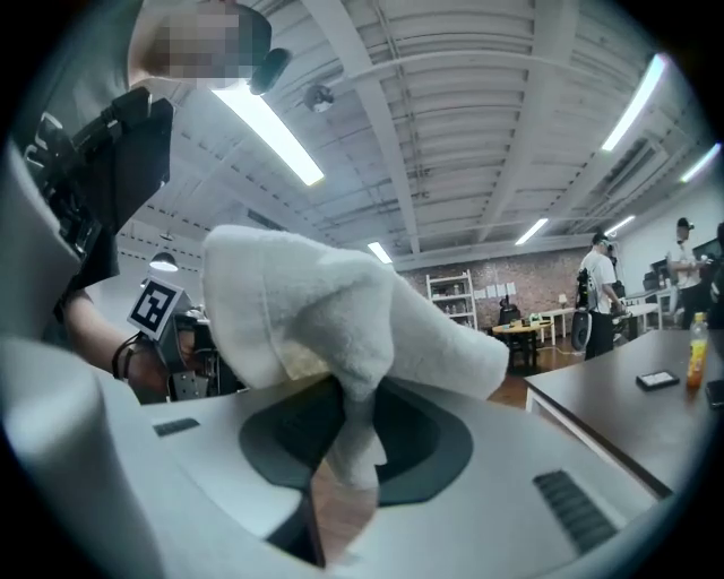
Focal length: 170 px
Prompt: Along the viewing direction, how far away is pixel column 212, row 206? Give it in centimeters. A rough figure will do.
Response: 219 centimeters

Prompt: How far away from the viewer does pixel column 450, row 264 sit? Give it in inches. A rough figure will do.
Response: 174 inches

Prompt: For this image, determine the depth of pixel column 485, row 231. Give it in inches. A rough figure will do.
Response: 126 inches

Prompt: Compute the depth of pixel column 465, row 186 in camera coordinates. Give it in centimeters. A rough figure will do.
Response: 229 centimeters

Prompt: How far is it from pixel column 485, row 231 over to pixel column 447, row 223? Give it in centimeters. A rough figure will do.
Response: 89 centimeters

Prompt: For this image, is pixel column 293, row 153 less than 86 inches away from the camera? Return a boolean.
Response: true

